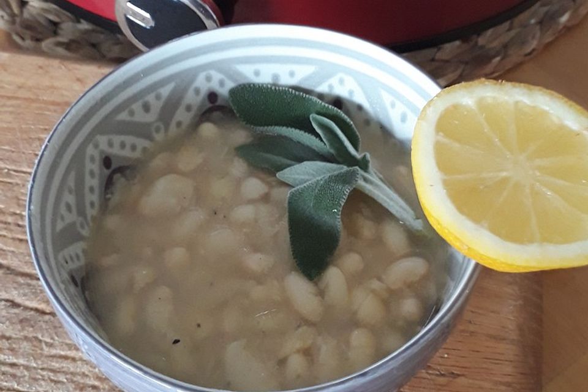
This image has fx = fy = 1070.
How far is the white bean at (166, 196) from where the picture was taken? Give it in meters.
Approx. 0.334 meters
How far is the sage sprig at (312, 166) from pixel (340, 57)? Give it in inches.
Approx. 1.5 inches
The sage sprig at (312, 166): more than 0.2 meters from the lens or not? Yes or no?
Yes
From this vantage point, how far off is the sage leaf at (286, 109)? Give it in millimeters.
Approx. 341 millimeters
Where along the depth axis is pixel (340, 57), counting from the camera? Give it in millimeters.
Approx. 339 millimeters
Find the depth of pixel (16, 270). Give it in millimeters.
Approx. 346 millimeters
